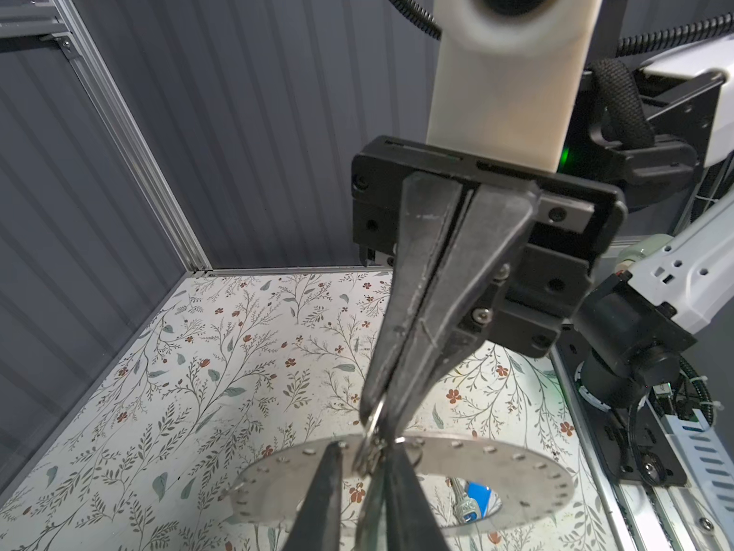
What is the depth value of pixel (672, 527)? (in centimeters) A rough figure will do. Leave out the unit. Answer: 30
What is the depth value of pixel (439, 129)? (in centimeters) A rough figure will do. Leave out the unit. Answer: 13
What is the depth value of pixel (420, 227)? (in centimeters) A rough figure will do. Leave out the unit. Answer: 11
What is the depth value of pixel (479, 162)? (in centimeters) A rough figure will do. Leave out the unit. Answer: 12
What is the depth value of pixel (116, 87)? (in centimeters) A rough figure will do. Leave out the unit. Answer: 56
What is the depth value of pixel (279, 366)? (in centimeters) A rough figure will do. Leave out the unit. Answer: 50
